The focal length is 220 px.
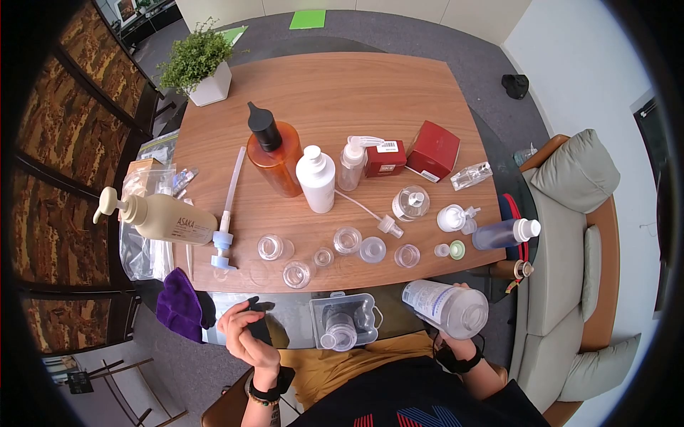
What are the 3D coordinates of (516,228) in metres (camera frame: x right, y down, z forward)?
(0.270, 0.024, 0.257)

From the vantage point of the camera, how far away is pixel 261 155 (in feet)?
0.81

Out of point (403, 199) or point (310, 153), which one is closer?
point (310, 153)

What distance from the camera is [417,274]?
362mm

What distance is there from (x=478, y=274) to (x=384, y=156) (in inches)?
13.32

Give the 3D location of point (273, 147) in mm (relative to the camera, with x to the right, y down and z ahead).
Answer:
(-79, -78, 240)

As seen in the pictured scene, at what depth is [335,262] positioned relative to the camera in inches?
14.23

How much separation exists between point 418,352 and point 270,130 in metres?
0.62

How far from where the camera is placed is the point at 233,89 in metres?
0.43

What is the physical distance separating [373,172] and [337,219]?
0.10 metres

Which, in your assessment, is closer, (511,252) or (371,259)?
(371,259)

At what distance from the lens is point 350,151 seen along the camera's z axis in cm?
26.9

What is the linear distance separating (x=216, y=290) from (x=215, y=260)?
0.07 meters

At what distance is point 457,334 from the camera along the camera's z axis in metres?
0.19

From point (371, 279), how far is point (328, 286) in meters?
0.07

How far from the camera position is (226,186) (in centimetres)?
37.8

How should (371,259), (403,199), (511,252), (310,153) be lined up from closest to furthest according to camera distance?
(310,153) → (371,259) → (403,199) → (511,252)

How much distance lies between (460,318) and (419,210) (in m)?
0.19

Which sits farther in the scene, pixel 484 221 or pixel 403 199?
pixel 484 221

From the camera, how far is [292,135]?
254 mm

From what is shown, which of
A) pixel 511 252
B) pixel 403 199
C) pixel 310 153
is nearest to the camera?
pixel 310 153

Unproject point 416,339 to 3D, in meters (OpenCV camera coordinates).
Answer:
(0.217, 0.367, 0.530)

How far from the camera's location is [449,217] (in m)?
0.36
